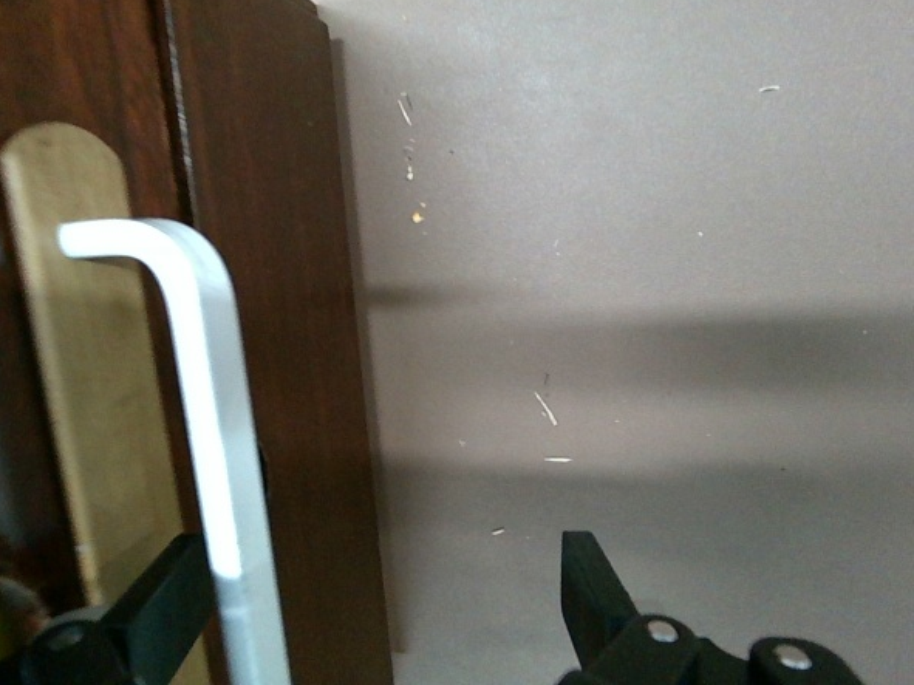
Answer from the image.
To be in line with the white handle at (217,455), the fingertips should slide 3 centimeters to the left.
